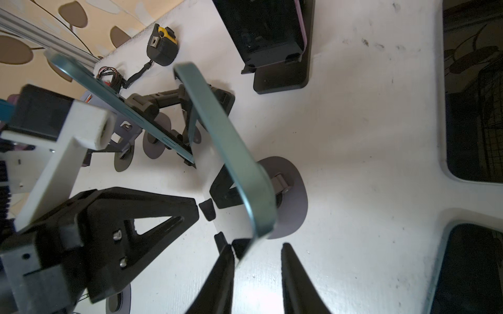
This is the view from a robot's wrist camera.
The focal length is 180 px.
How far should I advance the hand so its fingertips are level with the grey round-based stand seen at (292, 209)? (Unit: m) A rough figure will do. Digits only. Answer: 0.08
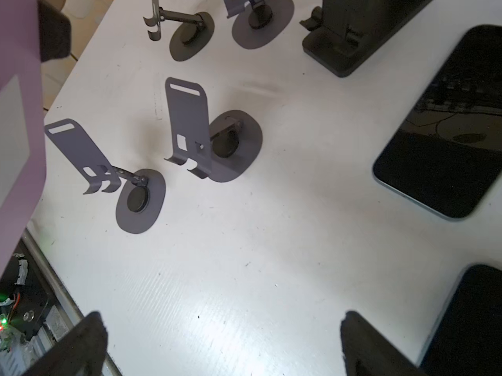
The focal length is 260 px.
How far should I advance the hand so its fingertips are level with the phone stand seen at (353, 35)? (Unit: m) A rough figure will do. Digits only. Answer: 0.21
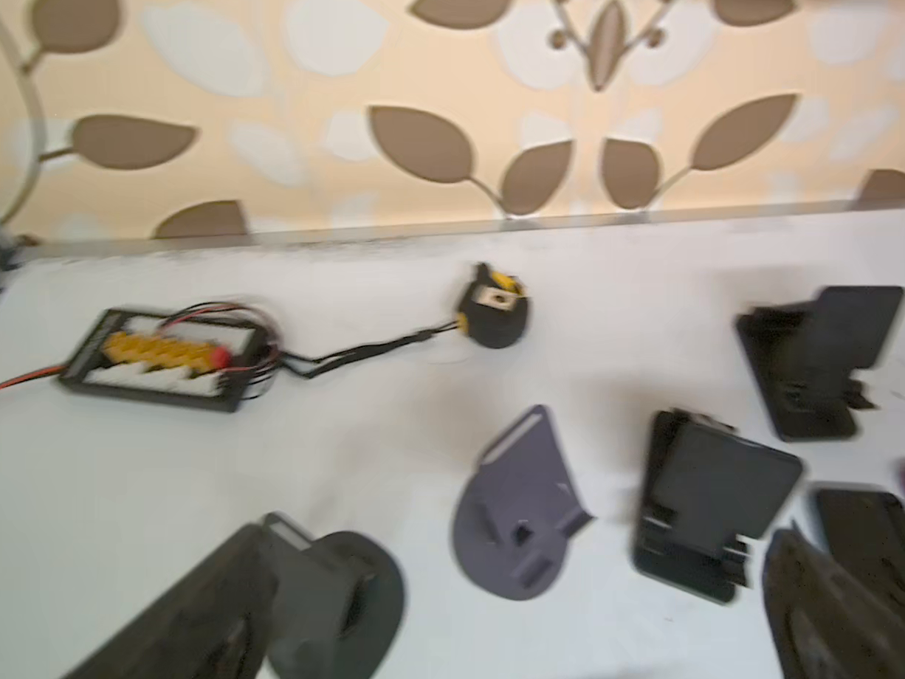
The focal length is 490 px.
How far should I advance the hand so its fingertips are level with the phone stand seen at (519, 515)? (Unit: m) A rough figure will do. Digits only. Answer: 0.13
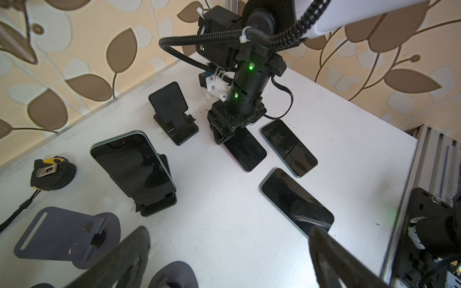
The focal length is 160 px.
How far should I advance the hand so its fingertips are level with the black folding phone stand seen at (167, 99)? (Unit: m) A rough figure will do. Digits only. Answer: 0.29
